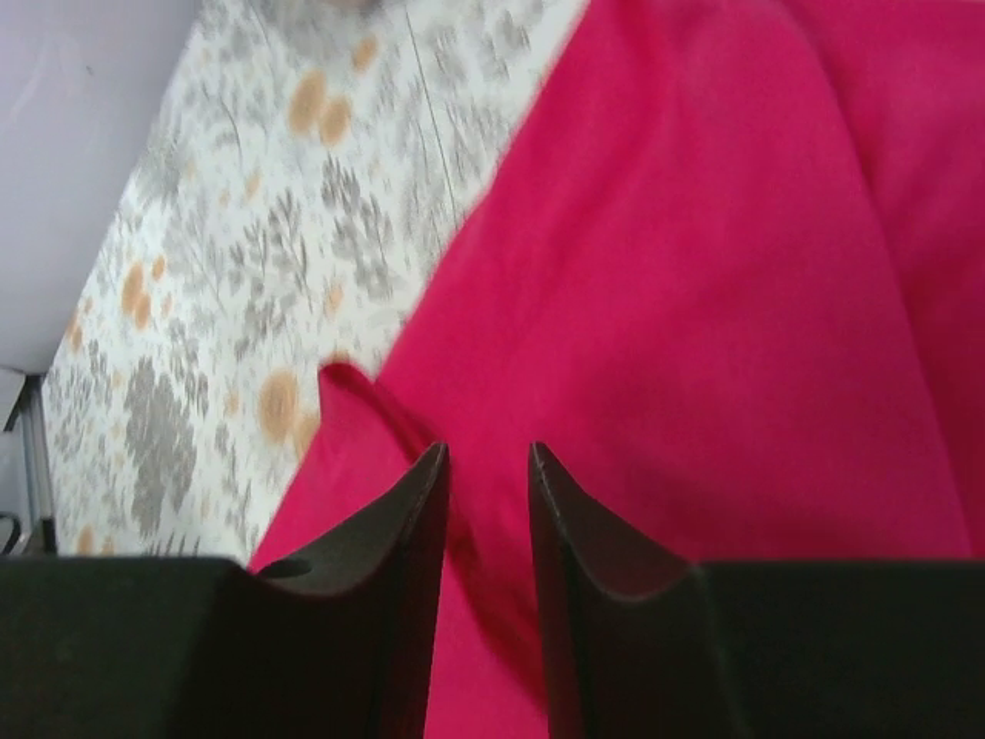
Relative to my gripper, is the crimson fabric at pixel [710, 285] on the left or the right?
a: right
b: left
a
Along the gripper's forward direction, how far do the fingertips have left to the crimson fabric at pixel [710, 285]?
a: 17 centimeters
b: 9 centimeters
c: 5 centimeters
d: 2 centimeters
c
